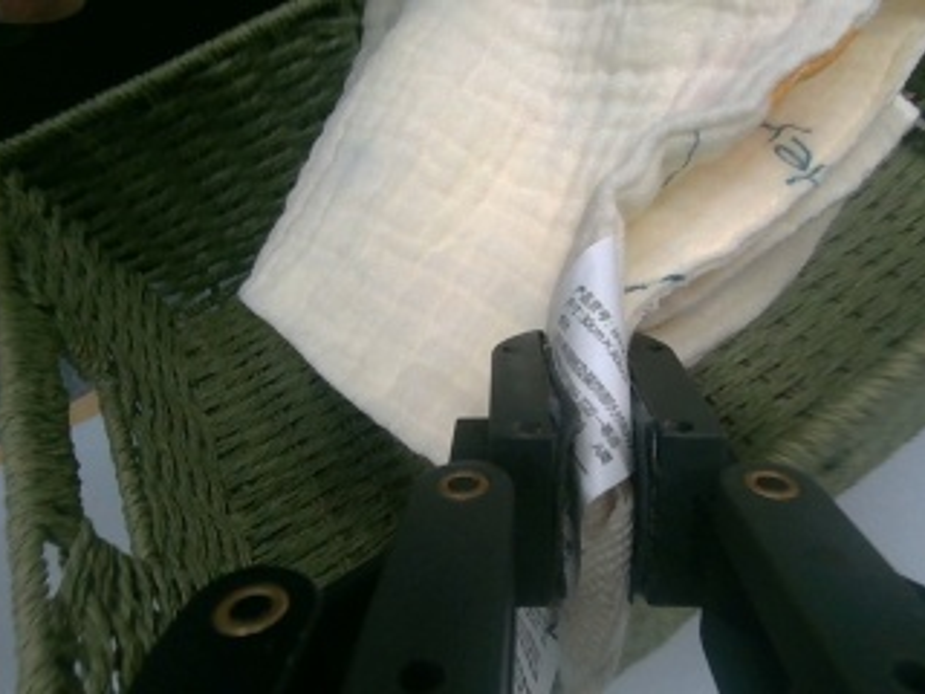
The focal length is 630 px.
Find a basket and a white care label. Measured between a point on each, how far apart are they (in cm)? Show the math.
Basket: at (134, 195), depth ≈ 26.7 cm
White care label: at (585, 313), depth ≈ 9.4 cm
Gap in the image plane ≈ 18.5 cm
Depth gap = 26.7 - 9.4 = 17.3 cm
Distance = √(gap in the image plane² + depth gap²) = √(18.5² + 17.3²) = 25.3 cm
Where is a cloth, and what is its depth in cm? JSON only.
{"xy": [588, 160], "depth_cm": 14.6}
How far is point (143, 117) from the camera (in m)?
0.25
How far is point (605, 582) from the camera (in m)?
0.09
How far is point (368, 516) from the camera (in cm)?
24.8
